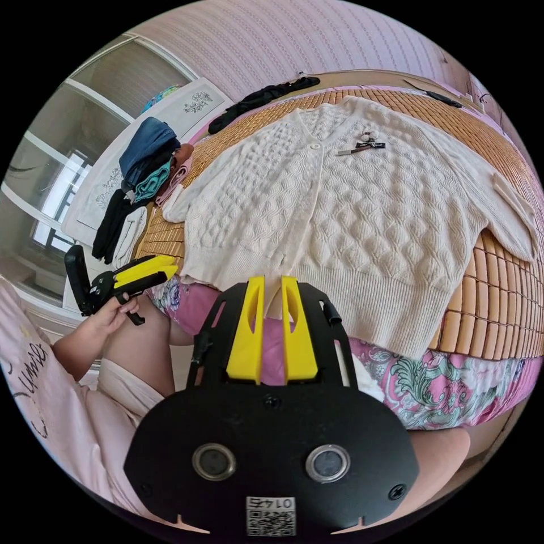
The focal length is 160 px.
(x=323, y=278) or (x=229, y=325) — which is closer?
(x=229, y=325)

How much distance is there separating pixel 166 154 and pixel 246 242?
603mm

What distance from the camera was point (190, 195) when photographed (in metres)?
0.387

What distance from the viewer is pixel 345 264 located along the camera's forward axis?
148 mm

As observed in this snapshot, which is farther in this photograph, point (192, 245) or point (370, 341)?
point (192, 245)

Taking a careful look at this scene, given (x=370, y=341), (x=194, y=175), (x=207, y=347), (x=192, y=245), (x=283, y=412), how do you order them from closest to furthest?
(x=283, y=412), (x=207, y=347), (x=370, y=341), (x=192, y=245), (x=194, y=175)

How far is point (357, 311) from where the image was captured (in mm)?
132

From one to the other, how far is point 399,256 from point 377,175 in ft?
0.380

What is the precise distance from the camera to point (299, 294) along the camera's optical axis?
9.8cm

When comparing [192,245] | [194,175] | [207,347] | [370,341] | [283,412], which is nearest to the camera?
[283,412]

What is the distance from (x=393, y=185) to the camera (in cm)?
14.1

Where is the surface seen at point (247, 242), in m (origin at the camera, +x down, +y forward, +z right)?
(-0.046, 0.200, -0.034)

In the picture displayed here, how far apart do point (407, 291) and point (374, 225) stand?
2.94 inches

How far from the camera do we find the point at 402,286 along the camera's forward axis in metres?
0.117

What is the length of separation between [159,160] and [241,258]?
60.8 centimetres

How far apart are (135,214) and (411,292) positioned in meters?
0.803

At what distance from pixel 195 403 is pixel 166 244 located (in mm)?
434

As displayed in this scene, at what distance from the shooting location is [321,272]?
0.499 feet

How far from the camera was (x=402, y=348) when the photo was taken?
103 mm

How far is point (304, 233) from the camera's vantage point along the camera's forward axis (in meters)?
0.171

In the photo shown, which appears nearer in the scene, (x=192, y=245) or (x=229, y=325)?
(x=229, y=325)

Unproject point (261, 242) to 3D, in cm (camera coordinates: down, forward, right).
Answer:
(-4.3, 19.2, -1.5)

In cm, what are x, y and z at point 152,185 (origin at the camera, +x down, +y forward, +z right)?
(-36.9, 46.1, -48.5)
